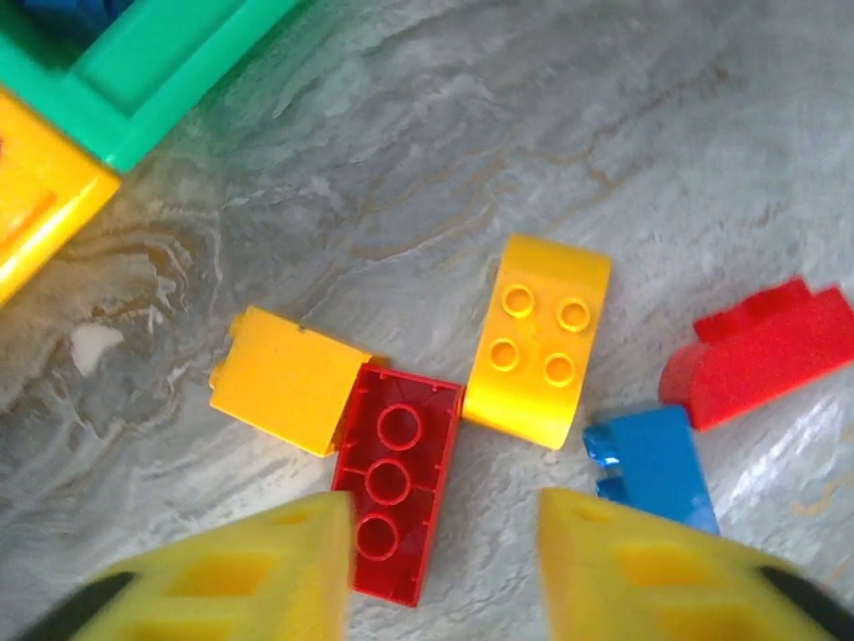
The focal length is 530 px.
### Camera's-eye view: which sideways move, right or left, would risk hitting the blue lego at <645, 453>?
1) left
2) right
2

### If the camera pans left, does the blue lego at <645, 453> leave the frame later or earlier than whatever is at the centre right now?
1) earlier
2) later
1

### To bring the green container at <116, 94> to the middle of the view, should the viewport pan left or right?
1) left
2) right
1

